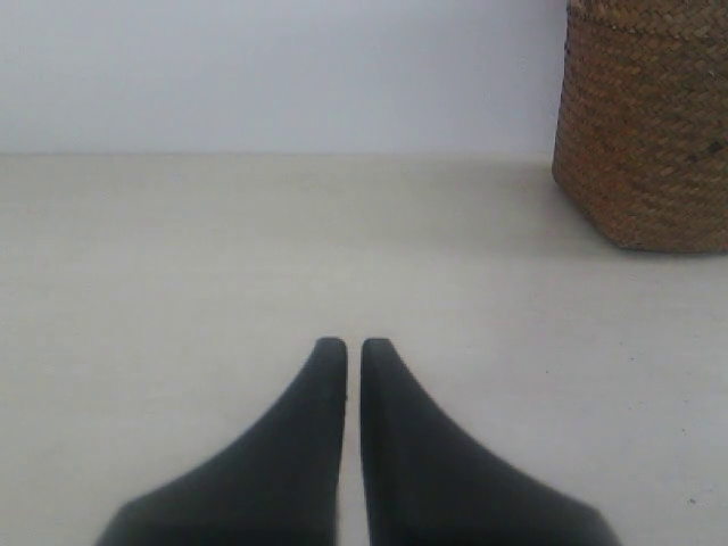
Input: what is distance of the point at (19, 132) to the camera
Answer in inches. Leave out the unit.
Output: 25.0
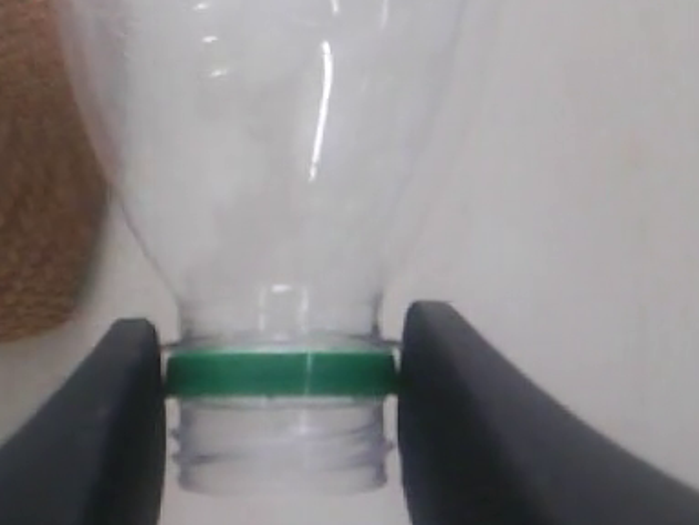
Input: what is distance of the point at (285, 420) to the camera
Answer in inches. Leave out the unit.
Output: 4.5
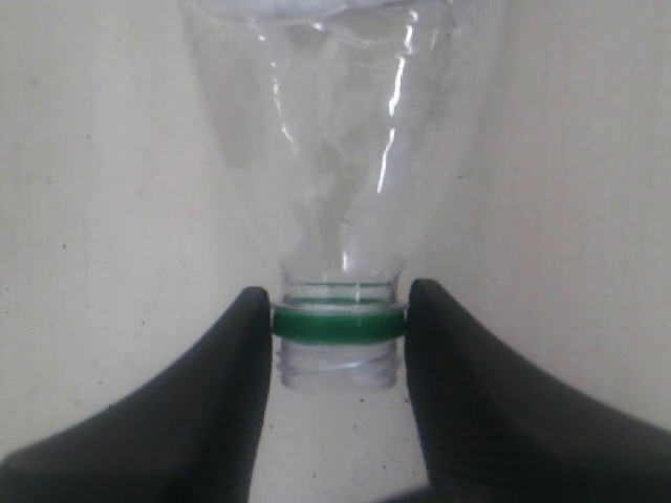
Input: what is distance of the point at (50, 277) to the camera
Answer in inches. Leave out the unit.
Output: 7.5
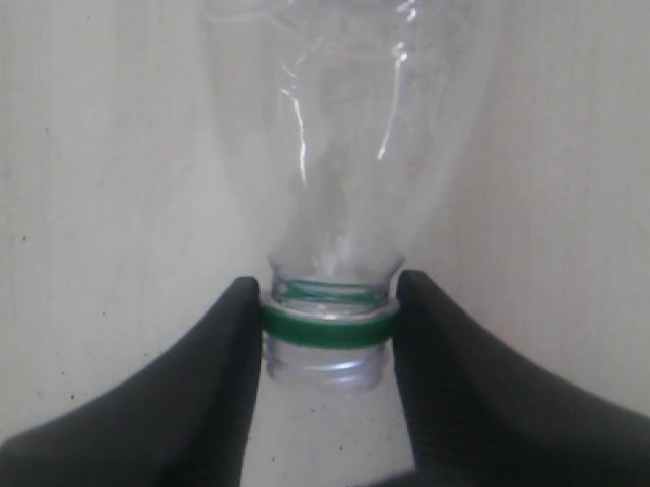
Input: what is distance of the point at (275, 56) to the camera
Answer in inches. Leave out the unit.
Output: 6.6
